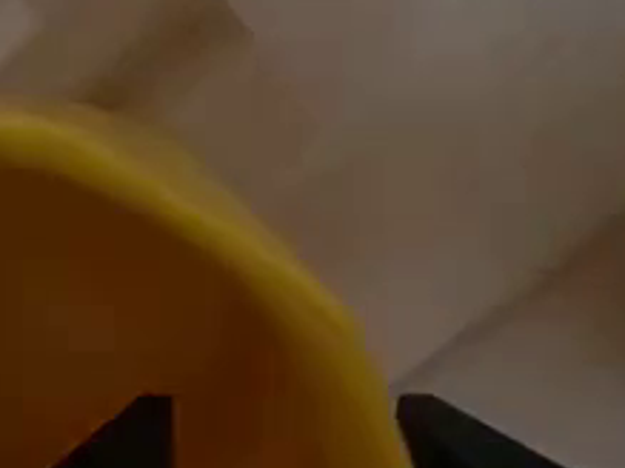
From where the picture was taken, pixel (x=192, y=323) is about 16.6 centimeters away.
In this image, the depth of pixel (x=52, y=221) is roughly 15.9 centimeters.
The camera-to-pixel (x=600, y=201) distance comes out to 18.0 centimeters.
